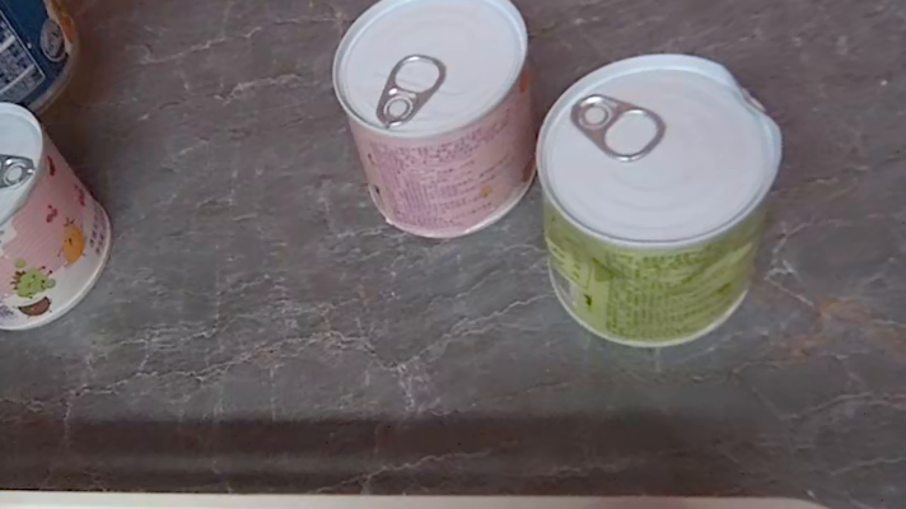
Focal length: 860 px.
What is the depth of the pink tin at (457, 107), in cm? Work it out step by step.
Real size ≈ 6.8 cm
Edges: (348, 117), (529, 101)
Size in pixels = √((529 - 348)² + (117 - 101)²) = 182 px
Depth = focal length · real size / size in pixels = 860 · 6.8 / 182 = 32.1 cm
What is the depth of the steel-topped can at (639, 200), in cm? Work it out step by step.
Real size ≈ 6.6 cm
Edges: (545, 200), (764, 200)
Size in pixels = 764 - 545 = 219 px
Depth = focal length · real size / size in pixels = 860 · 6.6 / 219 = 25.9 cm
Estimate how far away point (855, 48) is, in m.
0.354
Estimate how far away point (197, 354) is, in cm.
36.7
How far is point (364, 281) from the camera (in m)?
0.363
